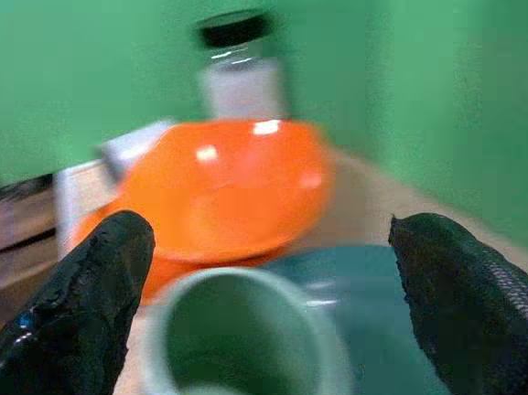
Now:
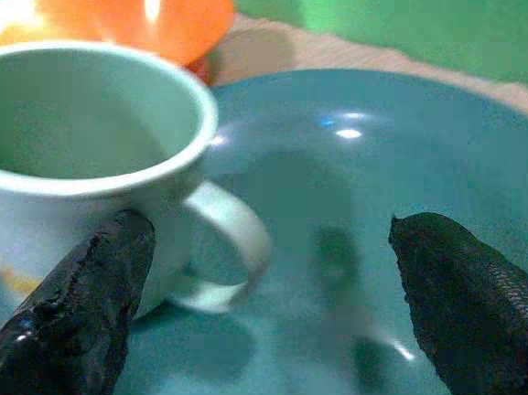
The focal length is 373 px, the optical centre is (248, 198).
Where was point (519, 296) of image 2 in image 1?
on the gripper
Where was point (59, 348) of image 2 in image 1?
on the gripper
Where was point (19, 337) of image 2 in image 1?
on the gripper
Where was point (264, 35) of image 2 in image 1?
[339, 178]
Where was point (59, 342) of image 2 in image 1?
on the gripper
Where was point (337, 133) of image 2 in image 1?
hidden
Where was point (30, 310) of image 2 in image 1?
on the gripper
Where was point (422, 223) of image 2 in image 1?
on the gripper
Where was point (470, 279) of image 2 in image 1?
on the gripper
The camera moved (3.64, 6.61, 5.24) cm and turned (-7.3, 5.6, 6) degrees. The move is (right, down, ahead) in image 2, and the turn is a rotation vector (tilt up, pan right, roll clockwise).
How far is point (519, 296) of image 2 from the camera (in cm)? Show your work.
Match in image 1: it moves with the camera, so can't triangulate
Estimated depth ≈ 6.3 cm
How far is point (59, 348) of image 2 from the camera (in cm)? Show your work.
Match in image 1: it moves with the camera, so can't triangulate
Estimated depth ≈ 6.2 cm
